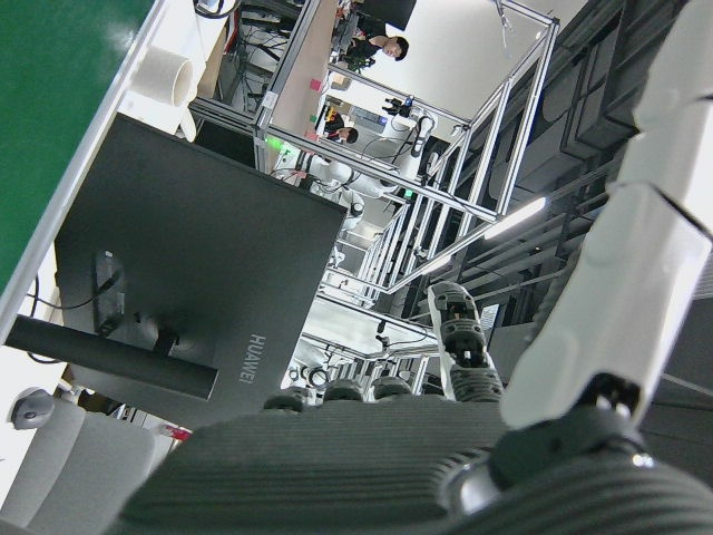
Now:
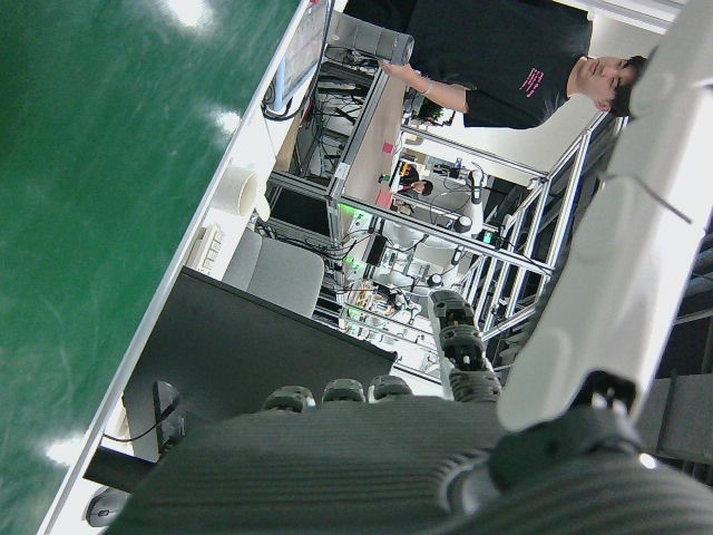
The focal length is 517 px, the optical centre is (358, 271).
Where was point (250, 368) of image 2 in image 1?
[197, 227]
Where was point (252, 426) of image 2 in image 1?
on the gripper
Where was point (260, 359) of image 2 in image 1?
[209, 216]
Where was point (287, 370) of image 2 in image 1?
[237, 227]
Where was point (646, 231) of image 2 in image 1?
moved
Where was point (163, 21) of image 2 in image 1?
out of view
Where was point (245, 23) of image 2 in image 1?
out of view
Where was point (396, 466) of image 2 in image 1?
on the gripper
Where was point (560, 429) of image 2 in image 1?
on the gripper
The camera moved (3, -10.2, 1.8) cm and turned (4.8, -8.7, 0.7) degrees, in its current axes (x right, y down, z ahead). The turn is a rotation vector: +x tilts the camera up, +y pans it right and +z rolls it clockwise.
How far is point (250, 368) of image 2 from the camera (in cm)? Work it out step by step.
Same point in image 1: (197, 227)
Lens distortion: small
With the camera's turn undone = (197, 227) rotated by (-4.8, 8.7, -0.7) degrees = (280, 273)
Parallax in y = 273 − 368 = -95 px
Pixels from centre = 273 − 271 = 2 px
Depth = (focal length × move down − pixels from centre × move ahead) / parallax = (517 × (-10.2) − 2 × 1.8) / (-95) = (-5273.4 − 3.6) / (-95) = -5277 / (-95) = 55.5 cm
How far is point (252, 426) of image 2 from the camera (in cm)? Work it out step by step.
Same point in image 1: it moves with the camera, so can't triangulate
Estimated depth ≈ 9.3 cm
